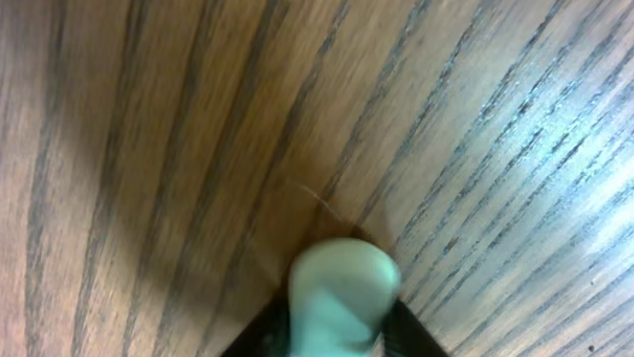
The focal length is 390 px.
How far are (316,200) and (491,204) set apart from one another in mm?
36

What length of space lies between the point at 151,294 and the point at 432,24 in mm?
83

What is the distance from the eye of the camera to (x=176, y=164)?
75 millimetres

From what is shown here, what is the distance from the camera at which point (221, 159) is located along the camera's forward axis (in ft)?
0.245

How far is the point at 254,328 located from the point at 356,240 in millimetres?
27

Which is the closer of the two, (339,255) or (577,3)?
(577,3)

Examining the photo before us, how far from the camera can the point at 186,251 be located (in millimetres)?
86

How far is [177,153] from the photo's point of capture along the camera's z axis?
7.4 cm

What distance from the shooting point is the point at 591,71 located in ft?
0.216

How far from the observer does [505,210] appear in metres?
0.080

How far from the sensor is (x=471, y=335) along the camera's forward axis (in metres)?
0.099

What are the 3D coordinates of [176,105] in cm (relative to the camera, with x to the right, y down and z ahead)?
(-2.5, -1.3, 7.0)

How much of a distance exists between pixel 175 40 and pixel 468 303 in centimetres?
8.5

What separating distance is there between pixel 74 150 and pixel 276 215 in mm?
40

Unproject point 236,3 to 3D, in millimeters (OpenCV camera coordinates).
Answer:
(-12, -27, 61)

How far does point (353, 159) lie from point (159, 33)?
4.0 centimetres

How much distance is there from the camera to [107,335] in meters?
0.100

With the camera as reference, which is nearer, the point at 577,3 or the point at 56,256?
the point at 577,3

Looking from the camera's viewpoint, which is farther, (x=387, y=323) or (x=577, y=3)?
(x=387, y=323)

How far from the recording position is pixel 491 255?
0.282ft

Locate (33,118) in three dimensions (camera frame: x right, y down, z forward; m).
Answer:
(-0.051, -0.011, 0.071)
